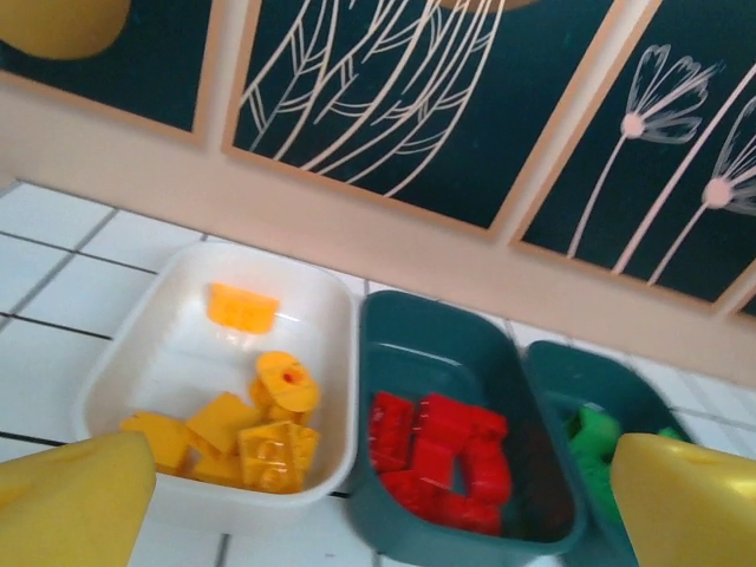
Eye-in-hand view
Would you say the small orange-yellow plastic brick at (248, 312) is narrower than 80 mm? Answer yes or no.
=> Yes
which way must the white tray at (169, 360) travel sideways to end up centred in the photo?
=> right
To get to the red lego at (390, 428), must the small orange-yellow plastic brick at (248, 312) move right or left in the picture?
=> right
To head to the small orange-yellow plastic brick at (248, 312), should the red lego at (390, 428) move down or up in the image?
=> up
